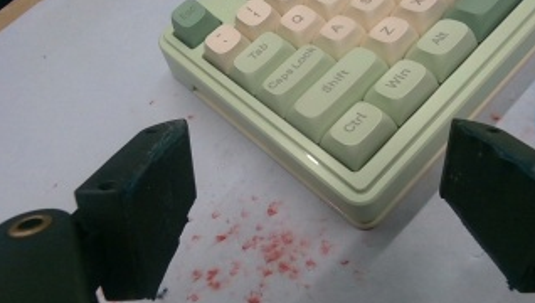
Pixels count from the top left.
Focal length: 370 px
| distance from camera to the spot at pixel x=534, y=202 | 2.8 inches |
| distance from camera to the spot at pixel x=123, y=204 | 2.9 inches |
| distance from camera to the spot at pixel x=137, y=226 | 3.1 inches |
